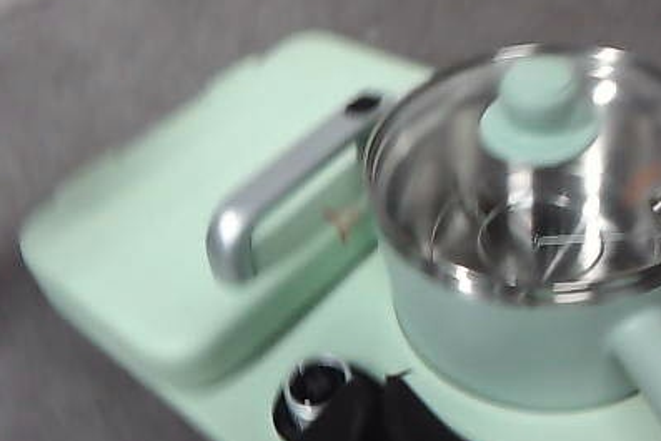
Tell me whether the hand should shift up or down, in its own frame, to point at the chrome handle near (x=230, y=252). Down.
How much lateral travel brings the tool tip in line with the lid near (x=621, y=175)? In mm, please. 118 millimeters right.
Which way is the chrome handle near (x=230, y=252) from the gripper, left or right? Left.
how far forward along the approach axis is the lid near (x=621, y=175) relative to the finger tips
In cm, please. About 23.7 centimeters.
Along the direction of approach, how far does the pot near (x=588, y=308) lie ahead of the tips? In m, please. About 0.150 meters.
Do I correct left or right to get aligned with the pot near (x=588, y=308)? Right.
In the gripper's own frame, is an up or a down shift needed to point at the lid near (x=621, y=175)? Down.
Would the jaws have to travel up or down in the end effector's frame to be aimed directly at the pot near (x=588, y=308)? Down.
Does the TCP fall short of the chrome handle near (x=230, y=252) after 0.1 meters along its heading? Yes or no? Yes.
